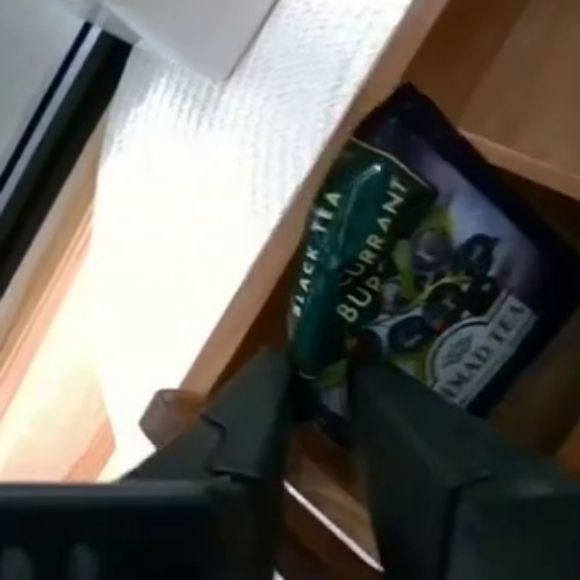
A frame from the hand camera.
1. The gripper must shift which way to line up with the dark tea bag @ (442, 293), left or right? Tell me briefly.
Right, that's it.
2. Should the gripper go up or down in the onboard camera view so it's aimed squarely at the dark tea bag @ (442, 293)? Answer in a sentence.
Camera frame says up.
